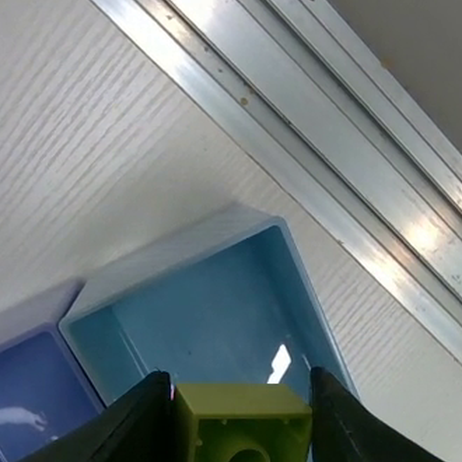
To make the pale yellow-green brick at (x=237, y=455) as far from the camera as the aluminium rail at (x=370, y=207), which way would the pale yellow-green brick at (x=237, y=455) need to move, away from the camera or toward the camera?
away from the camera
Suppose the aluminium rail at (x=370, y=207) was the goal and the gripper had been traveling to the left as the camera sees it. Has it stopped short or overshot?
overshot
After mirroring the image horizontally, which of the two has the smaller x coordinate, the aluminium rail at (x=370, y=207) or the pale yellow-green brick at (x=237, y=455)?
the aluminium rail
